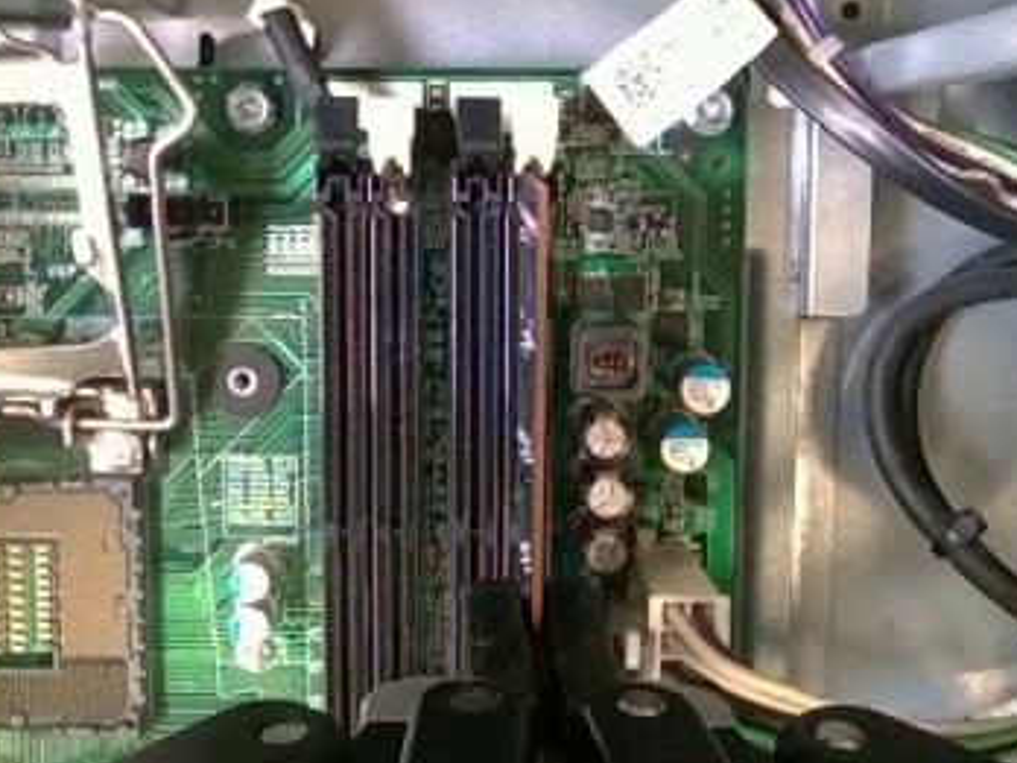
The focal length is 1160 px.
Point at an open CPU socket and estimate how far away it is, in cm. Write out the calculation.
Pixel: (16, 594)
Opposite edges: (14, 486), (14, 723)
Span in the image = 723 - 486 = 237 px
Actual span ≈ 4.0 cm
Depth = focal length · actual span / span in the image = 1160 · 4.0 / 237 = 19.6 cm
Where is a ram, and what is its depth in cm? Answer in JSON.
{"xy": [530, 428], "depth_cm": 16.9}
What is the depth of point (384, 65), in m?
0.19
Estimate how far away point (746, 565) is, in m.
0.20
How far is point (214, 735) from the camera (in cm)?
10.4
